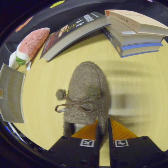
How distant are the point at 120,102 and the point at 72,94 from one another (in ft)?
0.337

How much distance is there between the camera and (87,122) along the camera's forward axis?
112 millimetres

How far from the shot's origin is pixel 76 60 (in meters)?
0.230

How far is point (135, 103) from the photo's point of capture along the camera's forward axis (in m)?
0.137

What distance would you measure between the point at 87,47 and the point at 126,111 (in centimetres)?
25.4

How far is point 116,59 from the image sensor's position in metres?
0.191

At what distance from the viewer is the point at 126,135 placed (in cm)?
6.6

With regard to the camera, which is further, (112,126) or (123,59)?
(123,59)

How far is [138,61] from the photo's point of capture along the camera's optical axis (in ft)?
0.556

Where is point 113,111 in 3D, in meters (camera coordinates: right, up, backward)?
(0.060, -0.067, -0.148)

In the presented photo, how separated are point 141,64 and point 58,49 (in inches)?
10.33

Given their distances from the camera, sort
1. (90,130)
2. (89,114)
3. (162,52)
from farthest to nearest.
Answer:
(162,52)
(89,114)
(90,130)

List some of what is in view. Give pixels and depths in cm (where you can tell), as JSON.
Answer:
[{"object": "pale wooden counter", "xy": [148, 94], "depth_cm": 13.2}, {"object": "flat grey mesh-textured panel", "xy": [10, 94]}, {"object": "watermelon-slice plush toy", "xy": [29, 46]}, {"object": "dark-covered paperback book", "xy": [73, 33], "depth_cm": 17.3}]

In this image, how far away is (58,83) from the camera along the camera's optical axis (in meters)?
0.220

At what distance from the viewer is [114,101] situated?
0.155m

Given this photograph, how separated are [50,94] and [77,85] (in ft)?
0.384

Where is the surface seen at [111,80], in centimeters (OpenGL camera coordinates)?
(6.4, 1.0, -17.4)
